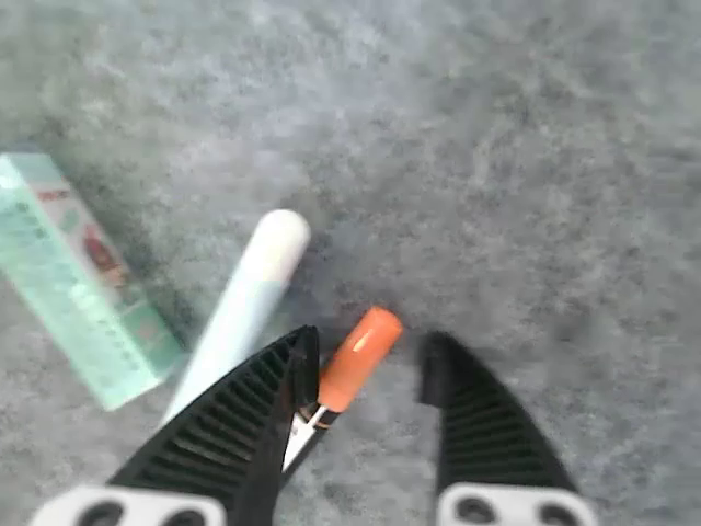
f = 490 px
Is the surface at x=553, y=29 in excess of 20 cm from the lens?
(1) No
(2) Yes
1
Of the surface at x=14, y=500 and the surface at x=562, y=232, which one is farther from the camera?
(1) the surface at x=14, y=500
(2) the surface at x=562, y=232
1
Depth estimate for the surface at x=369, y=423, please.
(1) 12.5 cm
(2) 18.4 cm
1
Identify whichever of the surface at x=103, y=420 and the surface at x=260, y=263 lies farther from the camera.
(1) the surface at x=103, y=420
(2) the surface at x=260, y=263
1
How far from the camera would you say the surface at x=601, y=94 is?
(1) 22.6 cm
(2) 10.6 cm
2
